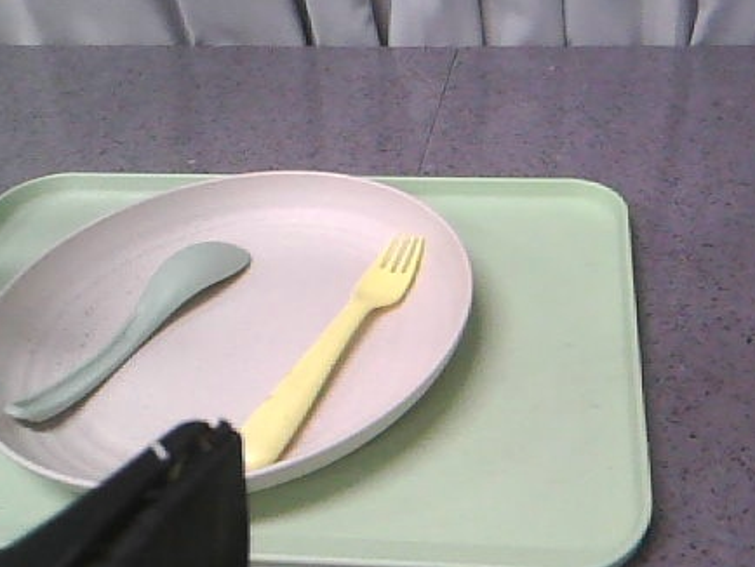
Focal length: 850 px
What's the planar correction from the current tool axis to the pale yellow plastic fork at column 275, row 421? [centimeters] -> You'd move 9.8cm to the left and 13.0cm down.
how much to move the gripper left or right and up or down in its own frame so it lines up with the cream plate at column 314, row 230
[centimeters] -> You'd move 10.9cm to the left and 9.4cm down.
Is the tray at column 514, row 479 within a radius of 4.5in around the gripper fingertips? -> No
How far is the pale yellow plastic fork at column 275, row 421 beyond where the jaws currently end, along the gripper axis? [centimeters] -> Approx. 21.7cm.
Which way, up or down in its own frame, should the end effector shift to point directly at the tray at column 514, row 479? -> Move down.
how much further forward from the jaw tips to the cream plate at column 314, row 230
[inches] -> 14.1in along the approach axis.
